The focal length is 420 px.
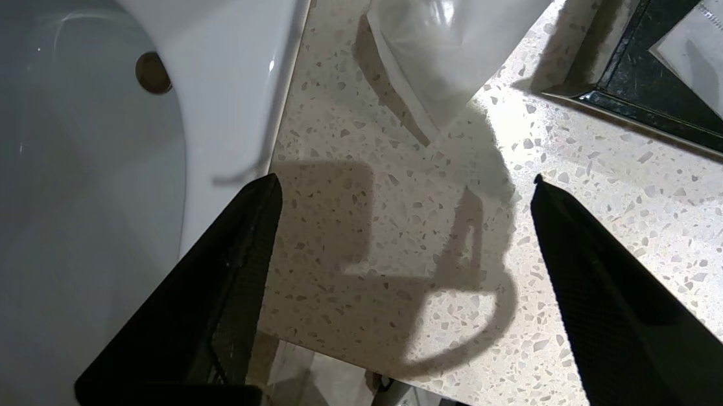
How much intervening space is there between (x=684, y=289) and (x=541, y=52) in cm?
11.8

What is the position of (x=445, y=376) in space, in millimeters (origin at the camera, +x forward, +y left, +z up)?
(201, -41, -85)

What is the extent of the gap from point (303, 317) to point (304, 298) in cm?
1.0

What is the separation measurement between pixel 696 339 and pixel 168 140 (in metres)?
0.97

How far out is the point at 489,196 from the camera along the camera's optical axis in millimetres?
178

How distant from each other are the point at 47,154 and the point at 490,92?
1095mm

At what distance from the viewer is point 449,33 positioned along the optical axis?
6.50 inches

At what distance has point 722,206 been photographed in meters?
0.16

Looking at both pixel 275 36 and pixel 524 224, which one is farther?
pixel 275 36

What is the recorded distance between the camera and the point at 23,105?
36.95 inches

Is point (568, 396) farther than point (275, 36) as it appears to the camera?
No

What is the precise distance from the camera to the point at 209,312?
0.07 metres

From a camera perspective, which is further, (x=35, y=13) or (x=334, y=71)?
(x=35, y=13)

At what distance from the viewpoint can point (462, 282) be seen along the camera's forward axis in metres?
0.19

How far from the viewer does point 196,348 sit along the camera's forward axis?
0.219 ft

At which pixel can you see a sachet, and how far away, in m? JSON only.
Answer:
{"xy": [722, 46], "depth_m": 0.143}

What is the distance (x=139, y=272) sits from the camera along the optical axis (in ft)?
3.19

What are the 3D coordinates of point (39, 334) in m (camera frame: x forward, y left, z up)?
(1.058, 0.811, -0.332)

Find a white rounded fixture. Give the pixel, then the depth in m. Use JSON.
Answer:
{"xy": [73, 168], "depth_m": 0.954}
